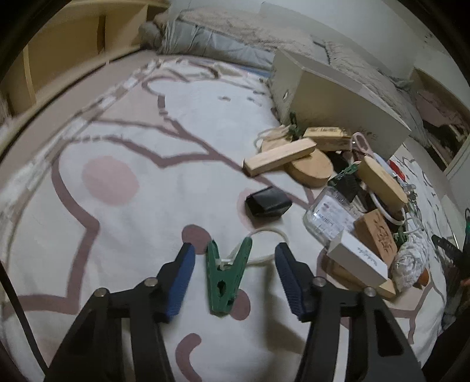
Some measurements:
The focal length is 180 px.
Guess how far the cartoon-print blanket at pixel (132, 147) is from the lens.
15.9cm.
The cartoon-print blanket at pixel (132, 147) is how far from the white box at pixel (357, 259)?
23.2cm.
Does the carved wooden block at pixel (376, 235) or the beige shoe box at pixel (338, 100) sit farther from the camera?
The beige shoe box.
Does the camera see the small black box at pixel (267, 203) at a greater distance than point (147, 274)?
Yes.
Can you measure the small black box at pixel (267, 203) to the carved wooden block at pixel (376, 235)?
12.1cm.
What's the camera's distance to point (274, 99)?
34.5cm.
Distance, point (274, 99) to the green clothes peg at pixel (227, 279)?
37.5cm.
